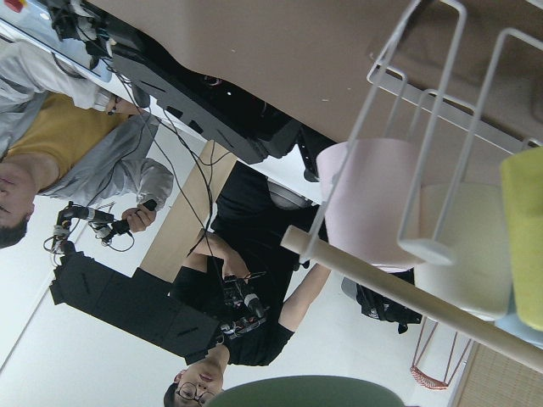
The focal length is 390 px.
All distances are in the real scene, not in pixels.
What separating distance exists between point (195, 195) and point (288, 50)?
715 mm

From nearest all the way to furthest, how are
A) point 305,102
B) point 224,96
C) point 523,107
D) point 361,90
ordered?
point 523,107, point 361,90, point 305,102, point 224,96

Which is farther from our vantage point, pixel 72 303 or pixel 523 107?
pixel 72 303

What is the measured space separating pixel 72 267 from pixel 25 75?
0.546 metres

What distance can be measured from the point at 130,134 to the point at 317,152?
43.76 inches

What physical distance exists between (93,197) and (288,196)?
700 millimetres

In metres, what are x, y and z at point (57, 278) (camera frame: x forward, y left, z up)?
(0.960, 0.523, -0.177)

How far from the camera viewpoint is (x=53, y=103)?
4.090ft

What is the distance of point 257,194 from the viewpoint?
58.57 inches

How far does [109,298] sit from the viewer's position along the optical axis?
3.229 ft

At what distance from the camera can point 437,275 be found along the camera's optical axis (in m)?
0.243

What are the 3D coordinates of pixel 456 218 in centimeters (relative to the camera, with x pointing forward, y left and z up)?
(23.7, -11.0, -0.7)

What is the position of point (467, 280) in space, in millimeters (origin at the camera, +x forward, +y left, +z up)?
(234, -116, -44)

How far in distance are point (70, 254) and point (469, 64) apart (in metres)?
0.984

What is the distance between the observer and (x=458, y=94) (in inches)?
12.19

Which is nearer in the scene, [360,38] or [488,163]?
[360,38]

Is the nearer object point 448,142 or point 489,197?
point 489,197

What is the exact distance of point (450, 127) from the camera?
353 mm

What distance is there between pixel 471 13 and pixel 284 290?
4.764 ft

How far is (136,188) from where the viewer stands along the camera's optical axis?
4.714ft

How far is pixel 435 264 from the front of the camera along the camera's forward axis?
240 millimetres

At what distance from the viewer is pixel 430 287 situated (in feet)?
0.811

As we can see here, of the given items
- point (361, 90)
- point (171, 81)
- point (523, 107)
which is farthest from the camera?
point (171, 81)
